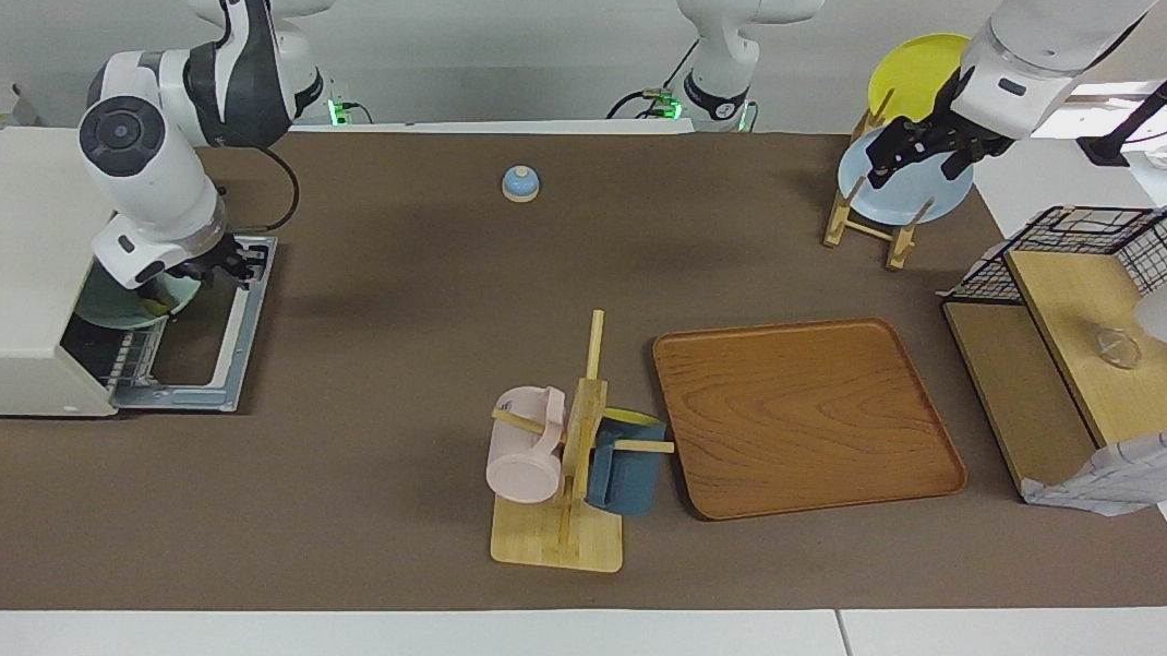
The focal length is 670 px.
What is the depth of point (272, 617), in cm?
77.4
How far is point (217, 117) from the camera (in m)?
0.634
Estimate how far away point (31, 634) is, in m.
0.759
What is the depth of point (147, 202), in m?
0.589
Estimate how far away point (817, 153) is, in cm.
122.5
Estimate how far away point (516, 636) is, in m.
0.768
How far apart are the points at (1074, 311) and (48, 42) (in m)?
2.209
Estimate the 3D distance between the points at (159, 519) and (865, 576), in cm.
86.9
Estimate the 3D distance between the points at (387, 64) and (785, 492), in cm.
147.9
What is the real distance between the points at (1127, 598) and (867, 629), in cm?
33.0
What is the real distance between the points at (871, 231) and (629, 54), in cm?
95.9
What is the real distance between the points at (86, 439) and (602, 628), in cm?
70.7
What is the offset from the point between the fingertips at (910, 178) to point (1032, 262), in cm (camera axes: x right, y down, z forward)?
23.6, 9.7, 11.9
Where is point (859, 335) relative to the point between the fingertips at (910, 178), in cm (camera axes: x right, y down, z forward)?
6.1, 20.6, 22.3
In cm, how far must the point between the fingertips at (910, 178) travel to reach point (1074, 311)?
31.1
